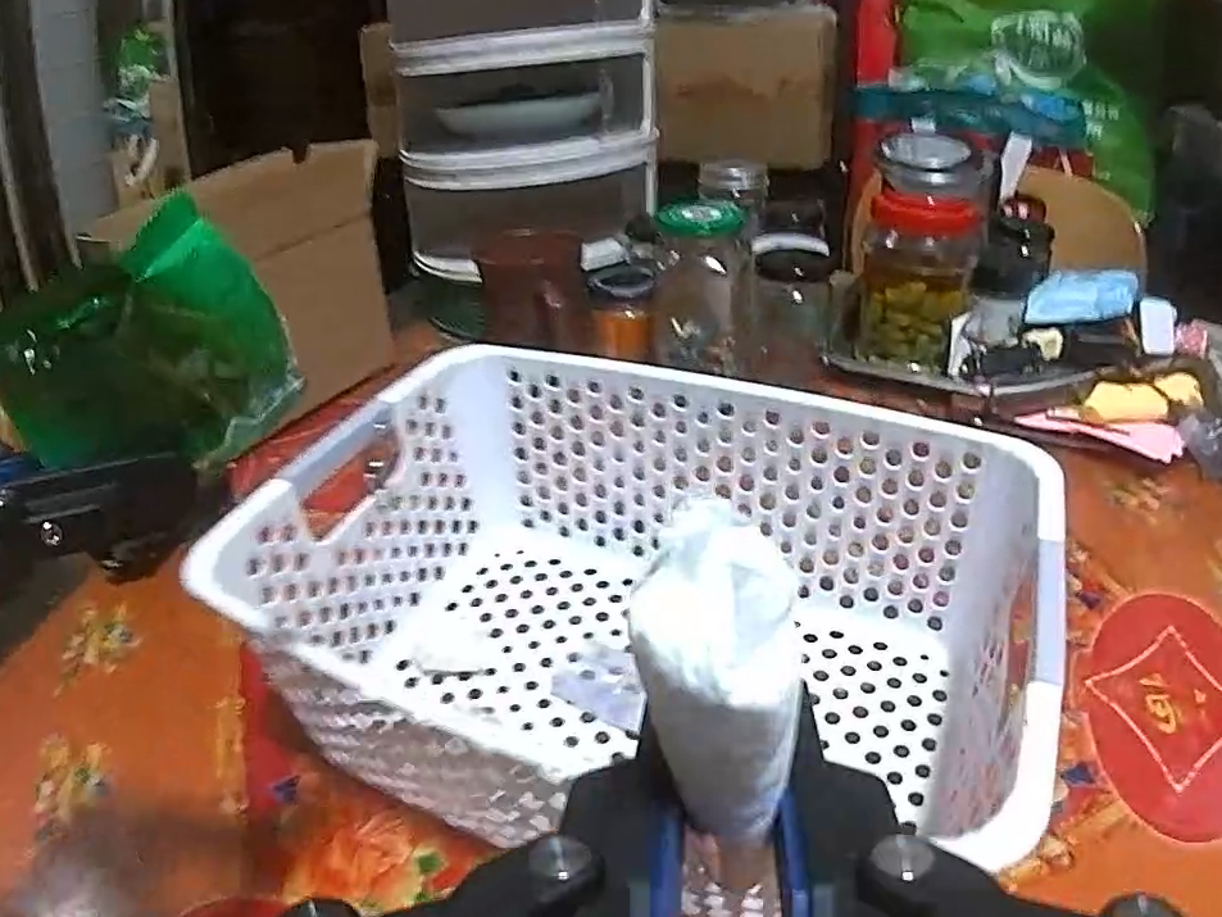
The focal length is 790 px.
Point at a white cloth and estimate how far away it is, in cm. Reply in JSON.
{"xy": [714, 603], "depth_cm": 7.4}
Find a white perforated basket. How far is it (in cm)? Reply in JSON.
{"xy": [528, 481], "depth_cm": 42.5}
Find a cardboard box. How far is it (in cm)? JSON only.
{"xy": [294, 221], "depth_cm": 50.0}
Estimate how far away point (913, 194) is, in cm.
55.5
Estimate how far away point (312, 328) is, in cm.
54.9
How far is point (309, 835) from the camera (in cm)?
29.0
